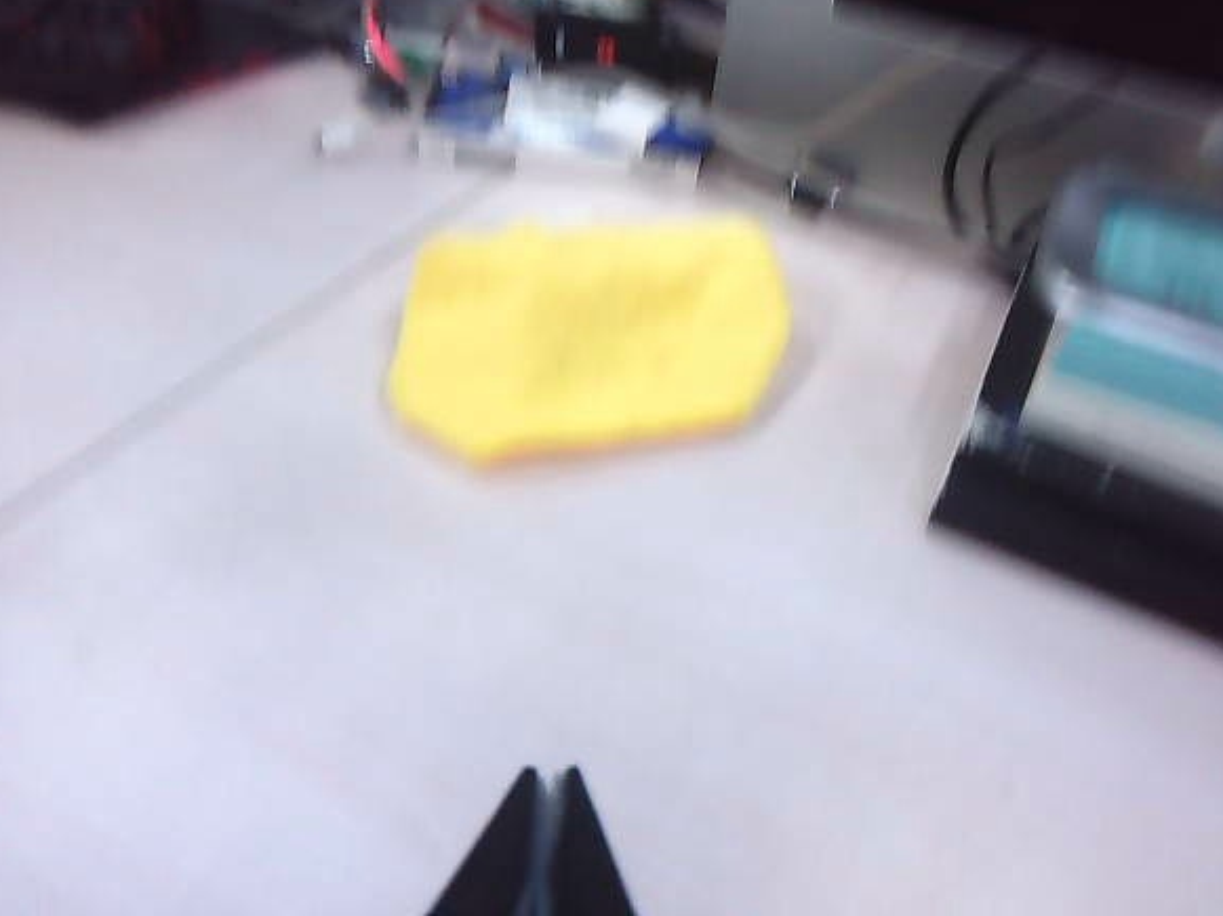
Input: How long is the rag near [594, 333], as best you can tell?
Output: approx. 20.5 centimeters
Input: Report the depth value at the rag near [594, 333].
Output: approx. 46.1 centimeters
